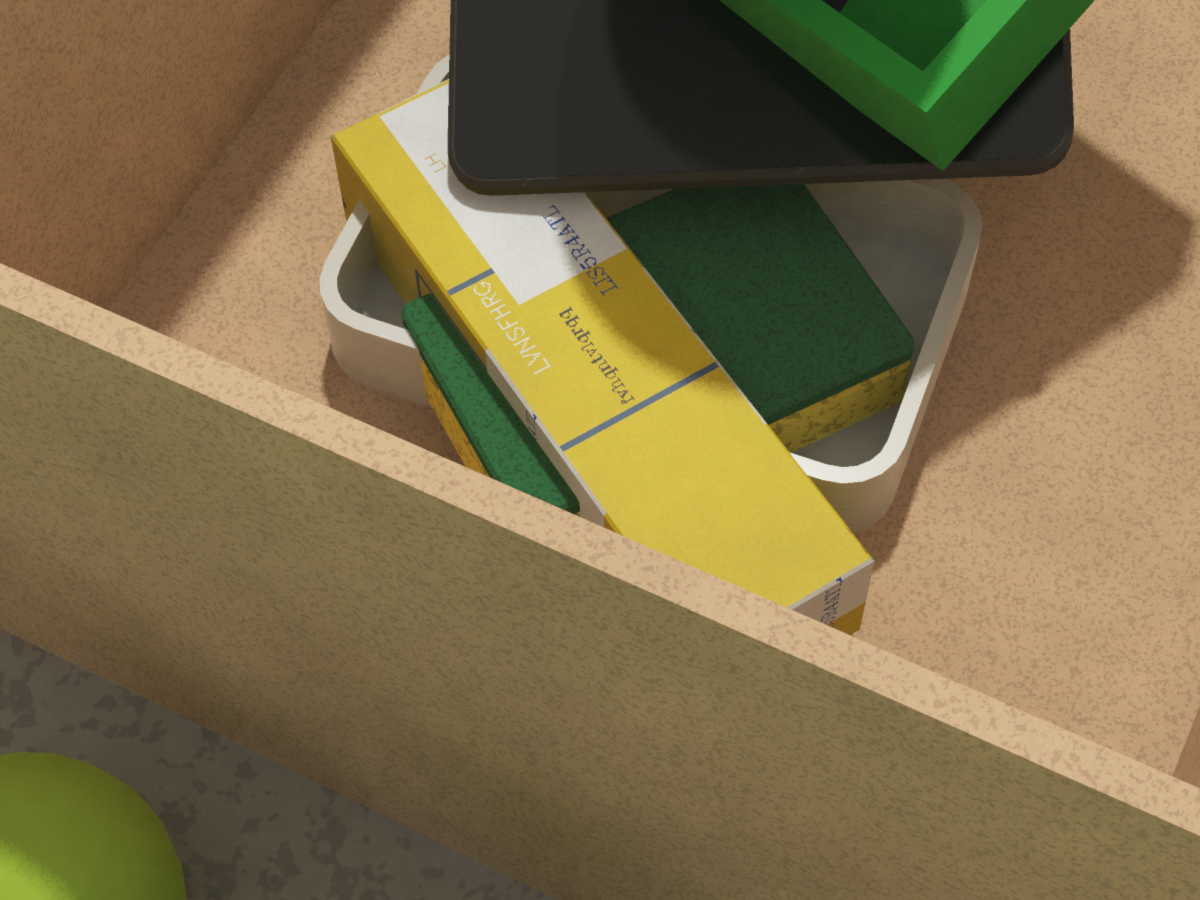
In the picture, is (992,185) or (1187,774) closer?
(1187,774)

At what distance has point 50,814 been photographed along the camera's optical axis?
1.403 ft

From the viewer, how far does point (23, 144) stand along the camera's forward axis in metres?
0.488

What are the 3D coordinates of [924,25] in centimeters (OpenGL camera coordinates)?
(7.6, 9.9, -50.6)

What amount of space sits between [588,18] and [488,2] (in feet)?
0.083

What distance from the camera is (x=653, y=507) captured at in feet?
1.575

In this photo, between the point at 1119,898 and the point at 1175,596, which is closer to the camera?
the point at 1119,898

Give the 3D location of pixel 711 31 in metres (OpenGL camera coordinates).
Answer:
(0.027, 0.100, -0.517)

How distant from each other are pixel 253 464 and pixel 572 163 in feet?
0.585

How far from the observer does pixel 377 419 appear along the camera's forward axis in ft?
1.765

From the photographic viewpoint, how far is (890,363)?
1.683 ft

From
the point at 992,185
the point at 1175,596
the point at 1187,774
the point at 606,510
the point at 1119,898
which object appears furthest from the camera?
the point at 992,185

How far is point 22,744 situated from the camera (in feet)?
1.634

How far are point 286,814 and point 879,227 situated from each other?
0.213 meters

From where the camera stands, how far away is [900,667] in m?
0.320

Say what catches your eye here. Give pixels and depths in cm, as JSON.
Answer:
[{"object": "box", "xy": [601, 368], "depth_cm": 49.9}]

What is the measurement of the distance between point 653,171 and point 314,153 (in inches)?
4.48

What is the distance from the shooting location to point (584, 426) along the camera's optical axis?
0.491 metres
